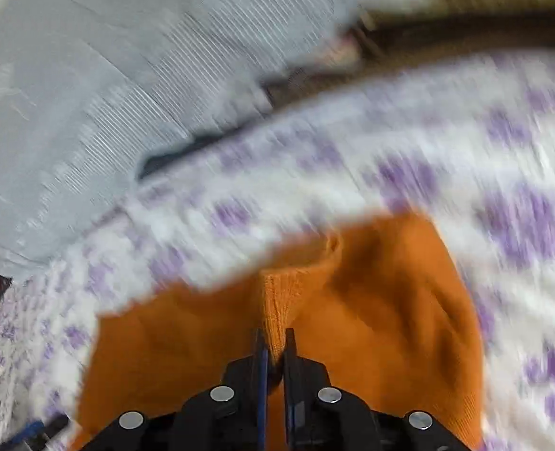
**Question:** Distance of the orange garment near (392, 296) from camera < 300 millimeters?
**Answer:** Yes

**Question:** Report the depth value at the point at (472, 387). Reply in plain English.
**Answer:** Close to 87 millimeters.

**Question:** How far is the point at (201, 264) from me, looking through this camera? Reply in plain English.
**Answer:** Depth: 256 millimeters.

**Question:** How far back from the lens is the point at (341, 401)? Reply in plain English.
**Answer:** Estimated at 68 millimeters.

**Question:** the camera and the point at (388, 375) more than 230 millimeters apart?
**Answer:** No

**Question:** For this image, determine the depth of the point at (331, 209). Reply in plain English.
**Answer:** 207 millimeters.

